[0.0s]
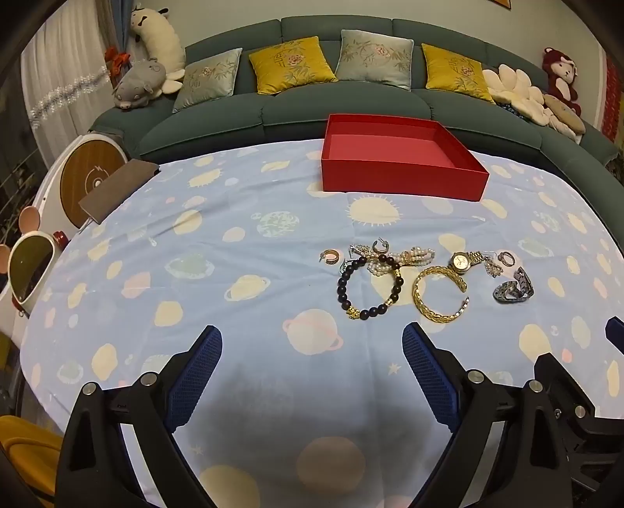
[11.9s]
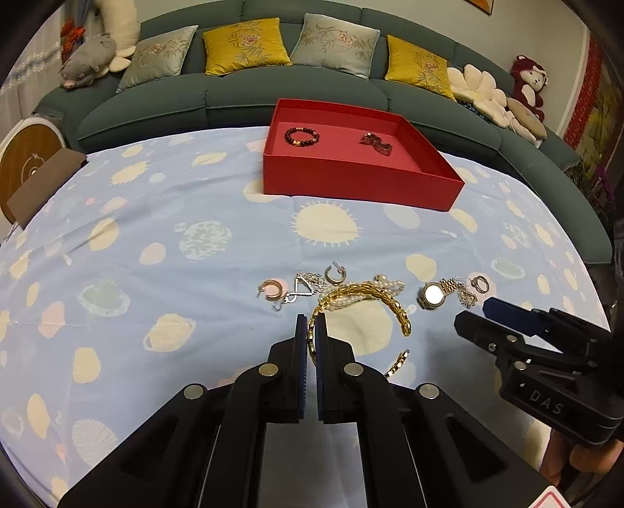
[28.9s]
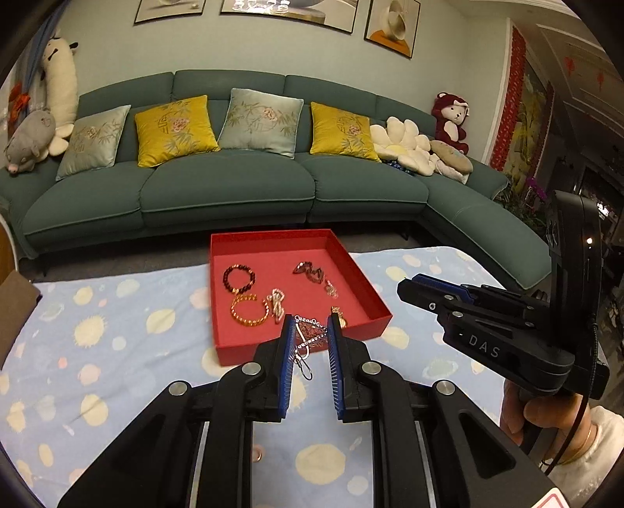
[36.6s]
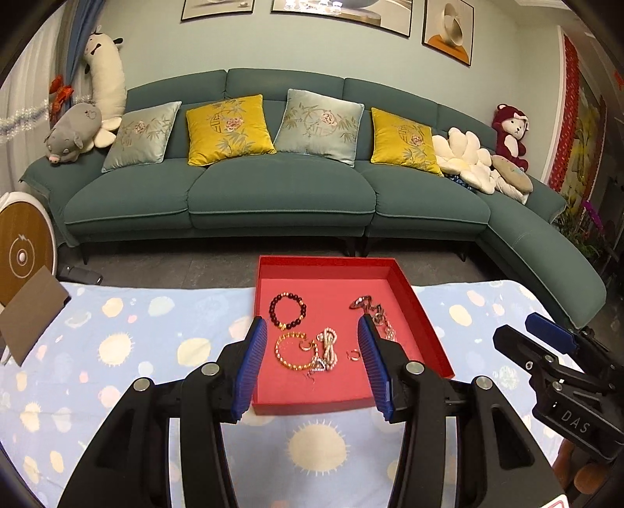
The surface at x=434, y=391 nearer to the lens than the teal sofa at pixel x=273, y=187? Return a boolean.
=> True
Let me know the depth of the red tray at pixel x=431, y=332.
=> 29.9 centimeters
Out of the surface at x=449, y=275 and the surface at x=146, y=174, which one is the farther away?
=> The surface at x=449, y=275
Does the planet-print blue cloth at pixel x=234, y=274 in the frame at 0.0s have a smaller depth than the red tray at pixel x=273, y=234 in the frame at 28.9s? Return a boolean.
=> True
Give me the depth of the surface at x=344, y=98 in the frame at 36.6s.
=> 121.9 centimeters
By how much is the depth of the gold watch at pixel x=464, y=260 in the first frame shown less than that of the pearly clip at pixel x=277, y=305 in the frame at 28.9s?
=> 14.4 centimeters
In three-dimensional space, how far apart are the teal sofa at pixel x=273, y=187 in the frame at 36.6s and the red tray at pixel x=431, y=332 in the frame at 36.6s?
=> 70.8 centimeters
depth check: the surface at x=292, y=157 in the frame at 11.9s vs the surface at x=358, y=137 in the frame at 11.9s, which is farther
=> The surface at x=358, y=137 in the frame at 11.9s
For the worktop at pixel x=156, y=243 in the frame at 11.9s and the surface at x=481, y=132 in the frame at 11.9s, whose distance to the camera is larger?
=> The surface at x=481, y=132 in the frame at 11.9s
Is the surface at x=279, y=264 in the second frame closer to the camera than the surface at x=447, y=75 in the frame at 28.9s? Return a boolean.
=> True
